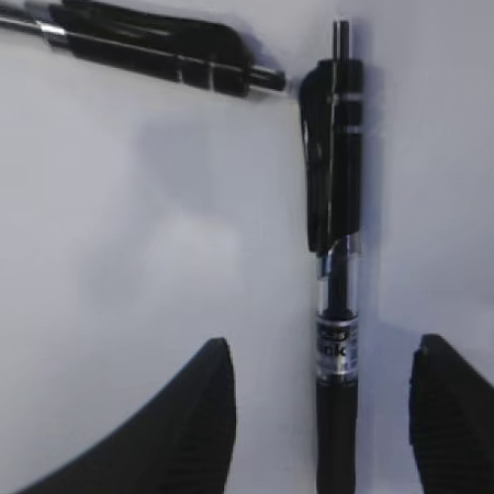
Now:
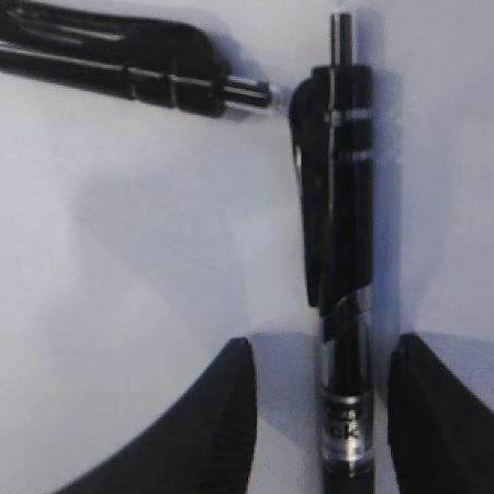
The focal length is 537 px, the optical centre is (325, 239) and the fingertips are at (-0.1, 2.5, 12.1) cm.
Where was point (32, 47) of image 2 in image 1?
[101, 37]
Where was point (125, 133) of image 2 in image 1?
[167, 109]
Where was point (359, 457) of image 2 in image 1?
[346, 372]
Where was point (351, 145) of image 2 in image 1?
[347, 121]
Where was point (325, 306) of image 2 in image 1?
[322, 250]
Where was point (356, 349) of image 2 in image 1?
[345, 283]
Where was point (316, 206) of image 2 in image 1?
[318, 170]
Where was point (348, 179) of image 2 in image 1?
[343, 148]
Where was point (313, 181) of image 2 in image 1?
[316, 149]
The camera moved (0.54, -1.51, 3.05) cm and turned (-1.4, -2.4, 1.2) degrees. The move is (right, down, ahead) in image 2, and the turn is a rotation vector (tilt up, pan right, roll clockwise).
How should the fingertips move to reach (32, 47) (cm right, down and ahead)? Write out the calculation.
In image 1: (101, 37)
Lens distortion: small
Without the rotation = (101, 37) rotated by (1.4, 2.4, -1.2) degrees = (121, 30)
Shift in x = 121 - 32 = 89 px
Pixels from centre = 121 - 325 = -204 px
Depth = (focal length · move right - pixels from centre · move ahead) / shift = (537 · 0.54 - (-204) · 3.05) / 89 = (289.98 - (-622.2)) / 89 = 912.18 / 89 = 10.2 cm
Right of the camera = (x - centre x) · depth / focal length = (32 - 325) · 10.2 / 537 = -5.6 cm
Down from the camera = (y - centre y) · depth / focal length = (47 - 239) · 10.2 / 537 = -3.6 cm
Offset = (right, down, depth) - fingertips = (-5.6, -3.6, 10.2) - (-0.1, 2.5, 12.1) = (-5.5, -6.1, -1.9) cm
Would the fingertips close on that exact spot? no
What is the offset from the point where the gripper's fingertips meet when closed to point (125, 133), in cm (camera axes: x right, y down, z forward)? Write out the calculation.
In image 1: (167, 109)
Lens distortion: small
Without the rotation = (167, 109) rotated by (1.4, 2.4, -1.2) degrees = (187, 100)
Shift in x = 187 - 125 = 62 px
Pixels from centre = 187 - 325 = -138 px
Depth = (focal length · move right - pixels from centre · move ahead) / shift = (537 · 0.54 - (-138) · 3.05) / 62 = (289.98 - (-420.9)) / 62 = 710.88 / 62 = 11.5 cm
Right of the camera = (x - centre x) · depth / focal length = (125 - 325) · 11.5 / 537 = -4.3 cm
Down from the camera = (y - centre y) · depth / focal length = (133 - 239) · 11.5 / 537 = -2.3 cm
Offset = (right, down, depth) - fingertips = (-4.3, -2.3, 11.5) - (-0.1, 2.5, 12.1) = (-4.2, -4.8, -0.6) cm
Would the fingertips close on that exact spot? no
